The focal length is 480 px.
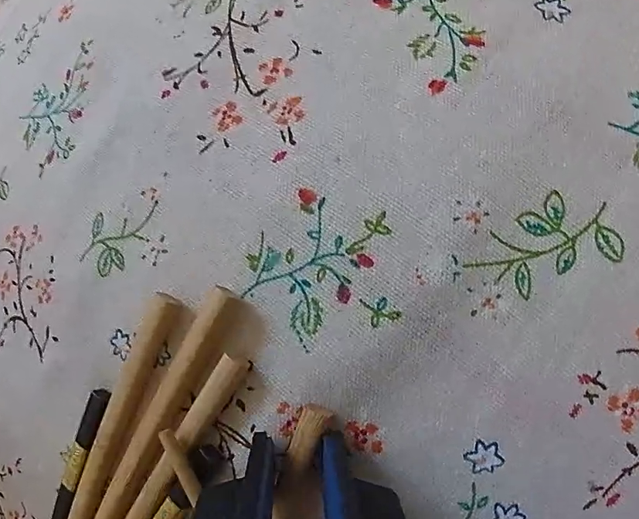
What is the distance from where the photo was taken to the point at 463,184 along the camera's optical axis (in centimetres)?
11.8

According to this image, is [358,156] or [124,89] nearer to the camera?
[358,156]

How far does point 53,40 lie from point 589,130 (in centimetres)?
21.3

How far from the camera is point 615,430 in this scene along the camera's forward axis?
0.10m

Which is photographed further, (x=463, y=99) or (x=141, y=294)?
(x=141, y=294)

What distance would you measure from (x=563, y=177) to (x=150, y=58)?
140mm

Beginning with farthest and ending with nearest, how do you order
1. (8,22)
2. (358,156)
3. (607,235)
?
(8,22), (358,156), (607,235)

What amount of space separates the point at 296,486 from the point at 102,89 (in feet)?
0.51

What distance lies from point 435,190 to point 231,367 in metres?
0.07

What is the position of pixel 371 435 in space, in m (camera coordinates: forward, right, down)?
(0.116, 0.014, 0.045)

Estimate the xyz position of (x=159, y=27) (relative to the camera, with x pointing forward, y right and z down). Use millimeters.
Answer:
(157, -58, -89)

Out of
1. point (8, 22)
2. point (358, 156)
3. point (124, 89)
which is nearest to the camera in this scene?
point (358, 156)

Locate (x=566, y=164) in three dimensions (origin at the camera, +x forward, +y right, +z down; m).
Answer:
(0.111, 0.064, -0.027)

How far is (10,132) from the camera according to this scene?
17.8 centimetres

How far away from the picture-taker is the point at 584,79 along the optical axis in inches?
4.38

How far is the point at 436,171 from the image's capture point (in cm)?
12.1

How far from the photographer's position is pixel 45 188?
16.4cm

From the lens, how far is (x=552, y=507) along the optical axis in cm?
9.9

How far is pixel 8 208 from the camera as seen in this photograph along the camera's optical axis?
170mm

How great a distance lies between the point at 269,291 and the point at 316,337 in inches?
0.72

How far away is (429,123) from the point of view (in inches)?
4.83

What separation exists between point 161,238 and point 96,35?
10.2 cm

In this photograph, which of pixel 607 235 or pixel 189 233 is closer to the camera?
pixel 607 235
